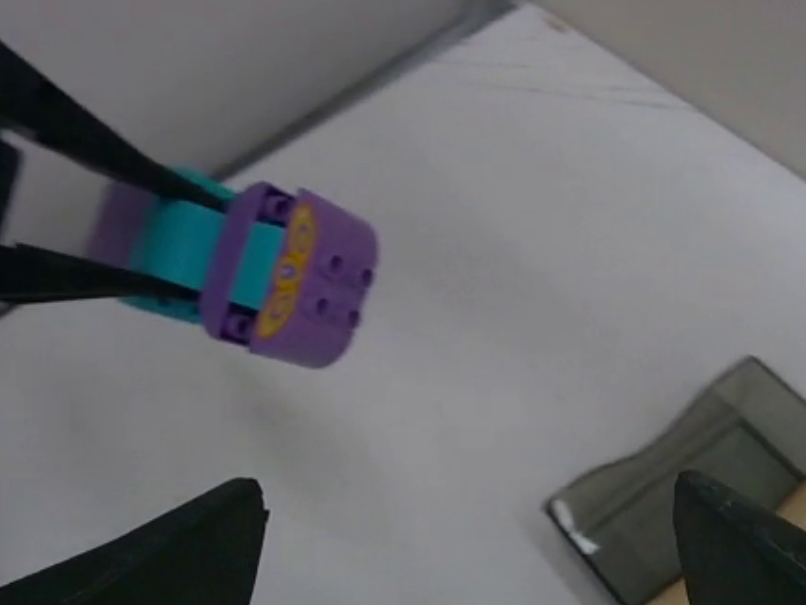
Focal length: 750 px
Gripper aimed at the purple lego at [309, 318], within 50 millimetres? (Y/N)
N
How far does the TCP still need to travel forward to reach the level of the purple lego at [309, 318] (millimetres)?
110 millimetres
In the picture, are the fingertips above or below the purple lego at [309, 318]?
below
